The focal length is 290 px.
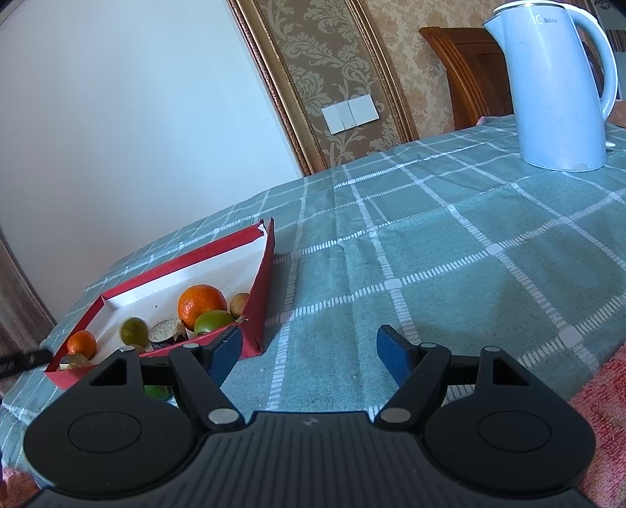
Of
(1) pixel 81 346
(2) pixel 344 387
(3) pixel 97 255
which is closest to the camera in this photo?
(2) pixel 344 387

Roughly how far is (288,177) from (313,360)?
0.841 metres

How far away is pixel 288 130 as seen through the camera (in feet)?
2.604

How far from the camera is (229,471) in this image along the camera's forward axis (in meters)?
0.040

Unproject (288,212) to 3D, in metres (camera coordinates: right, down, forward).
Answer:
(-0.036, -0.080, 0.475)

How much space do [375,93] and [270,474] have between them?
3.243 ft

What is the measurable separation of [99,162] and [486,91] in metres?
1.390

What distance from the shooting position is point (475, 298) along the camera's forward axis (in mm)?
172

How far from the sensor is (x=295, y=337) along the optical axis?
0.686 ft

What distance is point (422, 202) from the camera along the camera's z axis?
325mm

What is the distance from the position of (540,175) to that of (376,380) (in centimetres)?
32.4

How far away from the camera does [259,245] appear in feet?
1.187

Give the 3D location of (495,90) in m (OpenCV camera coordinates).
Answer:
(0.710, -0.655, 0.811)

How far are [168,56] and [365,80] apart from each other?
650 mm

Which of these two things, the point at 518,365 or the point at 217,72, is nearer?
the point at 518,365

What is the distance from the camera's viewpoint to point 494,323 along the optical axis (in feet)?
0.484

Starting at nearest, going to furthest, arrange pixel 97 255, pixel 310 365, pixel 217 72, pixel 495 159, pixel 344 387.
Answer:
pixel 344 387
pixel 310 365
pixel 495 159
pixel 217 72
pixel 97 255

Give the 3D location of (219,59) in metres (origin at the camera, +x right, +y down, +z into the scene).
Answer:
(-0.291, -0.643, 0.742)

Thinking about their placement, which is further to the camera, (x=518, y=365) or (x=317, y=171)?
(x=317, y=171)

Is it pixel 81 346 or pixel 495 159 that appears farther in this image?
pixel 495 159

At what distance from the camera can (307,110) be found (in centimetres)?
79.2

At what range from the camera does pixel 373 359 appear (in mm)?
165

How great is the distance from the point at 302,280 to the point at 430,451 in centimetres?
23.5
